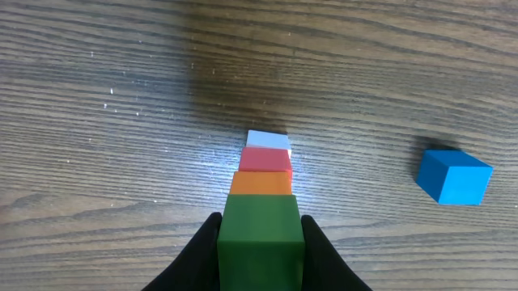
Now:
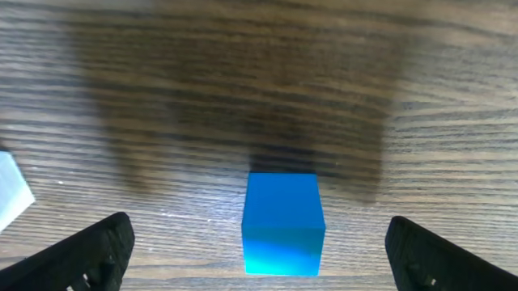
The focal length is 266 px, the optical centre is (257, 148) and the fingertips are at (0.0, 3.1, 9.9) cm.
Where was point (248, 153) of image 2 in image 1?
[428, 136]
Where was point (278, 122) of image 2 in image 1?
[449, 118]
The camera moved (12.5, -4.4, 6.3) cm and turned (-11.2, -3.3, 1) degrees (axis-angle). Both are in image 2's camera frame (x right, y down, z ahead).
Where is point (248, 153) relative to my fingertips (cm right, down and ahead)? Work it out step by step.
In image 1: (428, 136)
Lens distortion: small
Corrected for the turn = (428, 136) rotated by (11.2, 3.3, -1) degrees = (456, 78)
Parallax in x = 456 - 248 = 208 px
Pixels from centre = 456 - 257 = 199 px
Depth = (focal length * move right - pixels from centre * move ahead) / parallax = (266 * 12.5 - 199 * 6.3) / 208 = (3325 - 1253.7) / 208 = 2071.3 / 208 = 10.0 cm
Right of the camera = (x - centre x) * depth / focal length = (248 - 257) * 10.0 / 266 = -0.3 cm
Down from the camera = (y - centre y) * depth / focal length = (153 - 148) * 10.0 / 266 = 0.2 cm
Offset = (right, down, depth) - fingertips = (-0.3, 0.2, 10.0) - (0.0, 3.1, 9.9) = (-0.3, -2.9, 0.1) cm
Between the fingers? no
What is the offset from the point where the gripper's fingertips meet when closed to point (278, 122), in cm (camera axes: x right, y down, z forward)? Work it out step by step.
In image 1: (449, 118)
Lens distortion: small
Corrected for the turn = (449, 118) rotated by (11.2, 3.3, -1) degrees = (482, 57)
Parallax in x = 482 - 278 = 204 px
Pixels from centre = 482 - 257 = 225 px
Depth = (focal length * move right - pixels from centre * move ahead) / parallax = (266 * 12.5 - 225 * 6.3) / 204 = (3325 - 1417.5) / 204 = 1907.5 / 204 = 9.4 cm
Right of the camera = (x - centre x) * depth / focal length = (278 - 257) * 9.4 / 266 = 0.7 cm
Down from the camera = (y - centre y) * depth / focal length = (122 - 148) * 9.4 / 266 = -0.9 cm
Offset = (right, down, depth) - fingertips = (0.7, -0.9, 9.4) - (0.0, 3.1, 9.9) = (0.7, -4.0, -0.5) cm
Between the fingers? no
